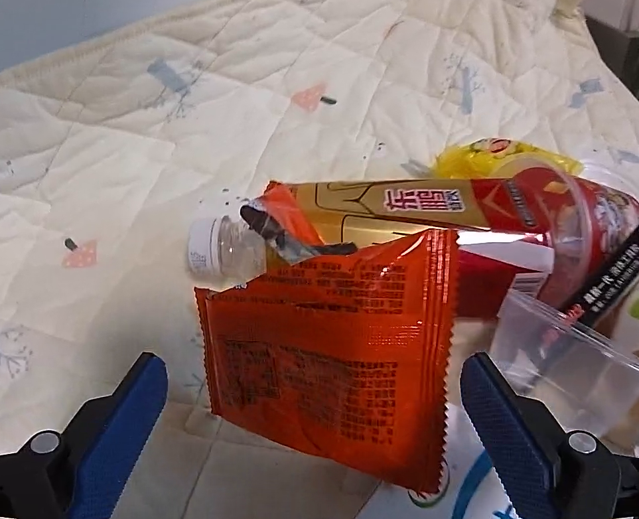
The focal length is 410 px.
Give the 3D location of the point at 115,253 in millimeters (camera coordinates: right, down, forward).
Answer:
(-126, -3, 232)

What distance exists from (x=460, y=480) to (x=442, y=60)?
13.50 inches

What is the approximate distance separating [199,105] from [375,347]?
227 millimetres

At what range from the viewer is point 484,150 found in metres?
0.272

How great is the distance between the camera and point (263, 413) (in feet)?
0.487

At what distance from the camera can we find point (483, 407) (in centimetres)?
9.4

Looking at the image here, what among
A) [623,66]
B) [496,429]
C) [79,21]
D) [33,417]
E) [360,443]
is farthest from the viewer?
[623,66]

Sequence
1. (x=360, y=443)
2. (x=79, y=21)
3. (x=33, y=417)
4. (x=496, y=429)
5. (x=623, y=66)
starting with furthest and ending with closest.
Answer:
(x=623, y=66) > (x=79, y=21) > (x=33, y=417) > (x=360, y=443) > (x=496, y=429)

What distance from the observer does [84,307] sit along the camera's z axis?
0.207 m

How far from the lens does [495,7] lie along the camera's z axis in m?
0.331

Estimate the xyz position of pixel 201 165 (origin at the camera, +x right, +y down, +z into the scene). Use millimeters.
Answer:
(-82, -65, 272)

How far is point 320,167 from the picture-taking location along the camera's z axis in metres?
0.288

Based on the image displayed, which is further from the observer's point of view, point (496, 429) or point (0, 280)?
point (0, 280)

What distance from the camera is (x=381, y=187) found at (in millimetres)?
190

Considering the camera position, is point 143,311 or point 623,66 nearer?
point 143,311

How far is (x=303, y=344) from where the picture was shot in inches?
5.16

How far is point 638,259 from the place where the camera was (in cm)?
15.8

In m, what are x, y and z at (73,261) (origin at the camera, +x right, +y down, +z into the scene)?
(-0.153, 0.003, 0.223)

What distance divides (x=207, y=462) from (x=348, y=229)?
12.0cm

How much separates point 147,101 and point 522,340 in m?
0.258

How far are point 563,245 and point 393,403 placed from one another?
0.394ft

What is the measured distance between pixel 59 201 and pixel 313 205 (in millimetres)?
180
